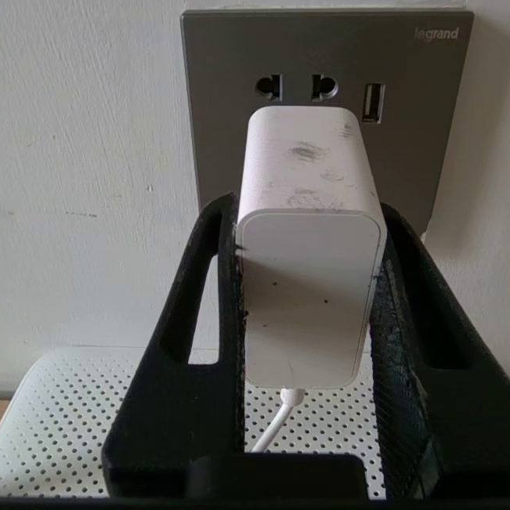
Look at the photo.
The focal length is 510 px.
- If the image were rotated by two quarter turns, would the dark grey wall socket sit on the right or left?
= left
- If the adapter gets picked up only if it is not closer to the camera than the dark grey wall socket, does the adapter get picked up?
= no
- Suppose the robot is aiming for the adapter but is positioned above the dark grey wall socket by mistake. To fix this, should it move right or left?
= left
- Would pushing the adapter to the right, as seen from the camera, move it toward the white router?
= no
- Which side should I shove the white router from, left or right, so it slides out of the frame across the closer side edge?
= right
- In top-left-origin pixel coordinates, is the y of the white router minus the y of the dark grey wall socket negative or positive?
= positive
